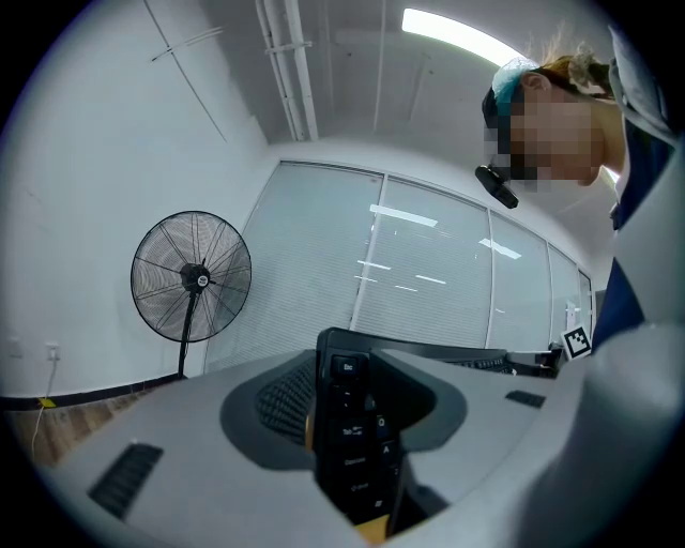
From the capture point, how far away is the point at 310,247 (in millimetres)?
1053

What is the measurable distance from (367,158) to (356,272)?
3.254 ft

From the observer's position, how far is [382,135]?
126.3cm

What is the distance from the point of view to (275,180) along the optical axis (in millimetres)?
1158

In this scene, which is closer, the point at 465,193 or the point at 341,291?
the point at 341,291

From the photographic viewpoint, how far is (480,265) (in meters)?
1.038

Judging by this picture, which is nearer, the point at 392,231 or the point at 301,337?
the point at 301,337

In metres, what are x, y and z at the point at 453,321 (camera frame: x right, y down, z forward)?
(0.750, 0.335, 0.965)

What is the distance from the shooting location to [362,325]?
3.159 feet

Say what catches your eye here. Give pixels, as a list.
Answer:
- teal head covering [516, 74]

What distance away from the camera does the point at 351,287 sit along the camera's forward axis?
3.305ft

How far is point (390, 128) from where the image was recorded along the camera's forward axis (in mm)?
1287

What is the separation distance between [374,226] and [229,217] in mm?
1101

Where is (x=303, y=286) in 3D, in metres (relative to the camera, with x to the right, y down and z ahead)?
(-0.260, 0.084, 1.007)

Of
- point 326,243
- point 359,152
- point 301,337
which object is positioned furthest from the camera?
point 359,152

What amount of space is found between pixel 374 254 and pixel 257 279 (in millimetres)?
801

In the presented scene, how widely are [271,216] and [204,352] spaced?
110.7 cm

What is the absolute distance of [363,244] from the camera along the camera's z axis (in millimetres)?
1058
